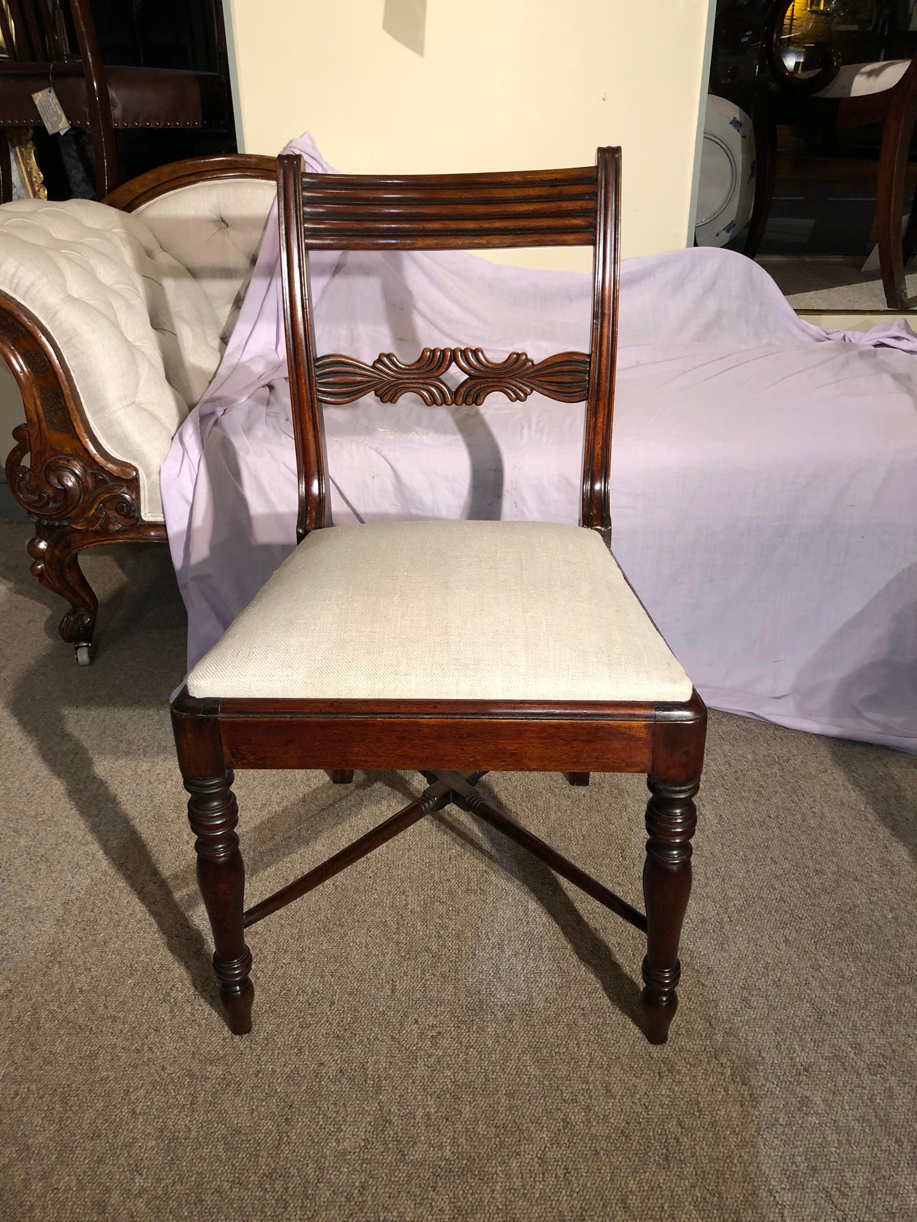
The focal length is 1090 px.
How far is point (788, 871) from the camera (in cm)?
150.5
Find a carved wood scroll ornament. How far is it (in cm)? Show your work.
Location: (433, 385)
Endpoints: (316, 378), (587, 375)
Size in the image = sqrt((587 - 316)^2 + (378 - 375)^2) = 271 px
Actual size: about 35.2 cm
Distance = focal length * actual size / size in the image = 1090 * 35.2 / 271 = 141.6 cm
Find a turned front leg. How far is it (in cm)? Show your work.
Location: (665, 899)
Endpoints: (658, 1041), (673, 785)
Size in the image = sqrt((673 - 658)^2 + (1041 - 785)^2) = 256 px
Actual size: about 27.0 cm
Distance = focal length * actual size / size in the image = 1090 * 27.0 / 256 = 115.0 cm
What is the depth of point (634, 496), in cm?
178.6
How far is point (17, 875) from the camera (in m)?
1.51
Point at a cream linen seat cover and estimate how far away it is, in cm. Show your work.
Location: (445, 621)
Endpoints: (229, 628), (647, 617)
Size in the image = sqrt((647 - 229)^2 + (628 - 617)^2) = 418 px
Actual size: about 43.2 cm
Distance = focal length * actual size / size in the image = 1090 * 43.2 / 418 = 112.7 cm
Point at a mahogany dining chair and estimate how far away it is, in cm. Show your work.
Location: (429, 606)
Endpoints: (246, 1028), (454, 178)
Size in the image = sqrt((454 - 246)^2 + (1028 - 178)^2) = 875 px
Actual size: about 91.8 cm
Distance = focal length * actual size / size in the image = 1090 * 91.8 / 875 = 114.4 cm
